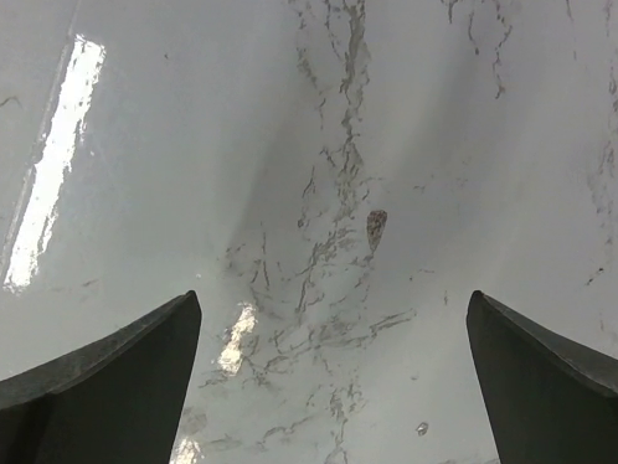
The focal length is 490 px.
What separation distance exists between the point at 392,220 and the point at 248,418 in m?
0.098

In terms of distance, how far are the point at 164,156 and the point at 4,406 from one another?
0.101 meters

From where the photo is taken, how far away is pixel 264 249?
0.564 ft

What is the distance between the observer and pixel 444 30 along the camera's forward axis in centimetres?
15.3

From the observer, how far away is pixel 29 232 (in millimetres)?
164

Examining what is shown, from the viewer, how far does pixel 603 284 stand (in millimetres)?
187

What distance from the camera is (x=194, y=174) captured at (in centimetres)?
16.2

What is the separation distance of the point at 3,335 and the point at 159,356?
0.090 metres

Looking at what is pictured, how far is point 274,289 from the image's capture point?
0.581ft

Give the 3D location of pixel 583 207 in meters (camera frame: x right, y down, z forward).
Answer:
(0.103, -0.009, 0.176)

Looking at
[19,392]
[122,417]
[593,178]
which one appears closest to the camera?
[19,392]

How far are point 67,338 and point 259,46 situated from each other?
0.122m

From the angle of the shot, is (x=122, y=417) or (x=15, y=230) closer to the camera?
(x=122, y=417)

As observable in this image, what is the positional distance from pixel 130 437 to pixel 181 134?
3.62 inches

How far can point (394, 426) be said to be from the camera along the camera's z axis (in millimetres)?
201

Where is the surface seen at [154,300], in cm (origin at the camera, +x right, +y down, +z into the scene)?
(-5.5, 2.5, 17.5)

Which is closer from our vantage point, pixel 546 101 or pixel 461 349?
pixel 546 101

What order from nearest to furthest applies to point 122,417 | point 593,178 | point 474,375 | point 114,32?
point 122,417 < point 114,32 < point 593,178 < point 474,375

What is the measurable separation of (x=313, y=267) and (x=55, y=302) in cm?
9.1

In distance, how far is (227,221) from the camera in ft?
0.550

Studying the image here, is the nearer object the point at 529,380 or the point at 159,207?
the point at 529,380

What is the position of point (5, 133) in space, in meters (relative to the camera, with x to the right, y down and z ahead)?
(-0.093, -0.030, 0.154)

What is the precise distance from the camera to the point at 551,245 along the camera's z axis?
7.07 inches
